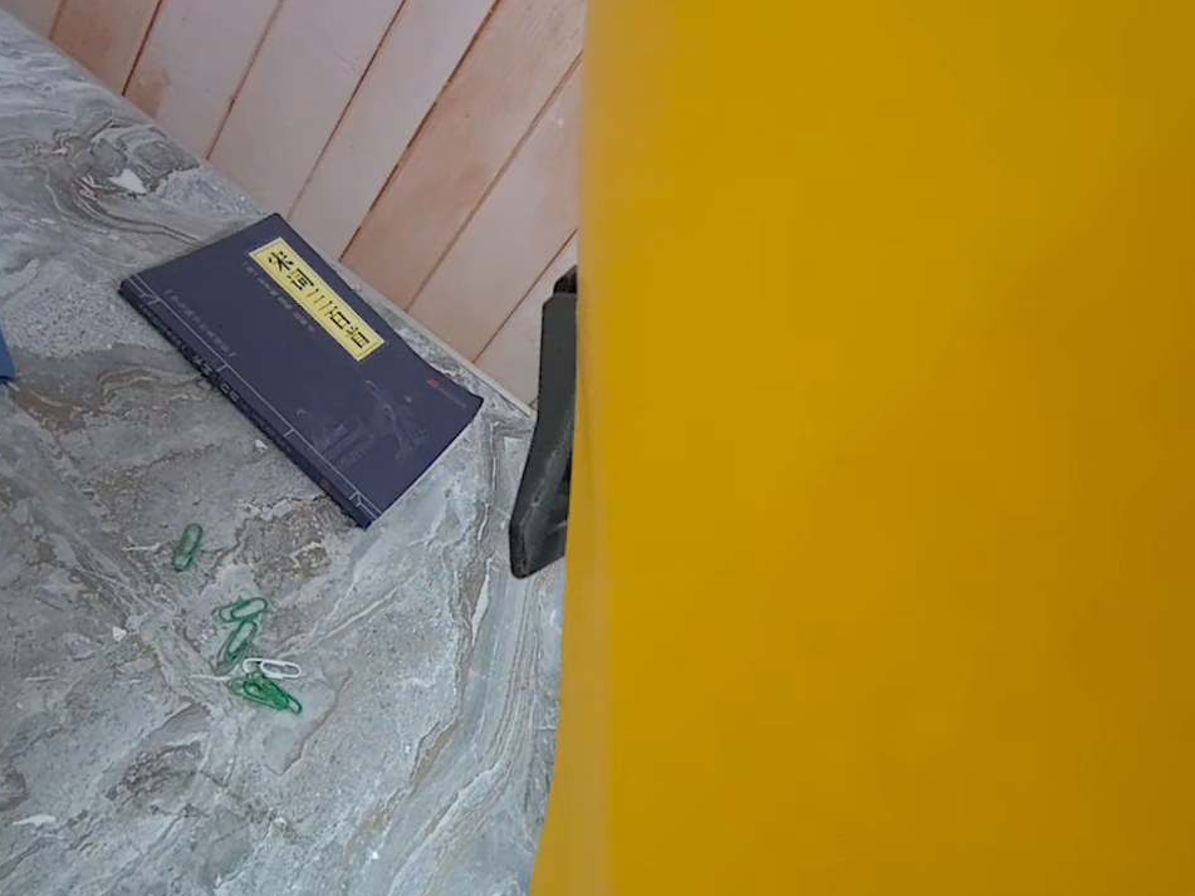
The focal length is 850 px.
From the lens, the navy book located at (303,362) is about 511 mm away.
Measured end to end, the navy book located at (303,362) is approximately 183 mm.
